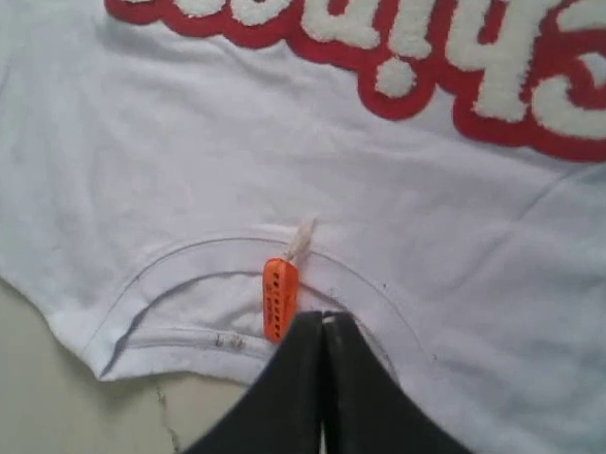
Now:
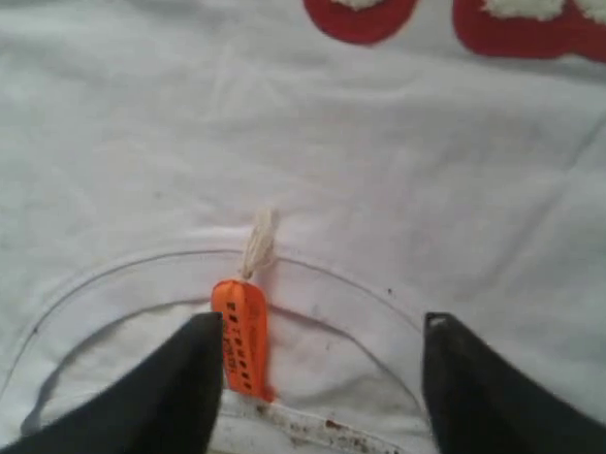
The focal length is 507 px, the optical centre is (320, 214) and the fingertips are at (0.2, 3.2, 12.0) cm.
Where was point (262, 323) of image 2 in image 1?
[294, 293]
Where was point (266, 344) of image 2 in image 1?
[293, 307]
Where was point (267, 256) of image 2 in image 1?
[304, 249]
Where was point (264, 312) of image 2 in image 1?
[296, 285]
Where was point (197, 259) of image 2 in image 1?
[258, 244]
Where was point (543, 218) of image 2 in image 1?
[495, 251]
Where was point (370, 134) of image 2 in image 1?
[388, 179]
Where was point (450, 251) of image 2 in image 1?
[429, 264]
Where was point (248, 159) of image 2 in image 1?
[304, 183]
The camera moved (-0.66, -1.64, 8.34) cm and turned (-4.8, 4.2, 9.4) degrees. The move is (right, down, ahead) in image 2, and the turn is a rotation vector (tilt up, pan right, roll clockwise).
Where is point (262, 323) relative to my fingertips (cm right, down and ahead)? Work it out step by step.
Match in image 1: (294, 293)
Lens distortion: small
Corrected for the turn = (294, 293) rotated by (4.8, -4.2, -9.4) degrees = (267, 257)
Parallax in y = 257 - 323 = -66 px
Pixels from centre = 257 - 214 = 43 px
Depth = (focal length * move down - pixels from centre * move ahead) / parallax = (507 * (-1.64) - 43 * 8.34) / (-66) = (-831.48 - 358.62) / (-66) = -1190.1 / (-66) = 18.0 cm
Right of the camera = (x - centre x) * depth / focal length = (262 - 320) * 18.0 / 507 = -2.1 cm
Down from the camera = (y - centre y) * depth / focal length = (323 - 214) * 18.0 / 507 = 3.9 cm
Offset = (right, down, depth) - fingertips = (-2.1, 3.9, 18.0) - (0.2, 3.2, 12.0) = (-2.3, 0.7, 6.0) cm
Is that point where the fingertips would close? no
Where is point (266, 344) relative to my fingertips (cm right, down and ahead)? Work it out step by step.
Match in image 1: (293, 307)
Lens distortion: small
Corrected for the turn = (293, 307) rotated by (4.8, -4.2, -9.4) degrees = (268, 270)
Parallax in y = 270 - 344 = -74 px
Pixels from centre = 270 - 214 = 56 px
Depth = (focal length * move down - pixels from centre * move ahead) / parallax = (507 * (-1.64) - 56 * 8.34) / (-74) = (-831.48 - 467.04) / (-74) = -1298.52 / (-74) = 17.5 cm
Right of the camera = (x - centre x) * depth / focal length = (266 - 320) * 17.5 / 507 = -1.9 cm
Down from the camera = (y - centre y) * depth / focal length = (344 - 214) * 17.5 / 507 = 4.5 cm
Offset = (right, down, depth) - fingertips = (-1.9, 4.5, 17.5) - (0.2, 3.2, 12.0) = (-2.1, 1.3, 5.5) cm
Is that point where the fingertips would close? no
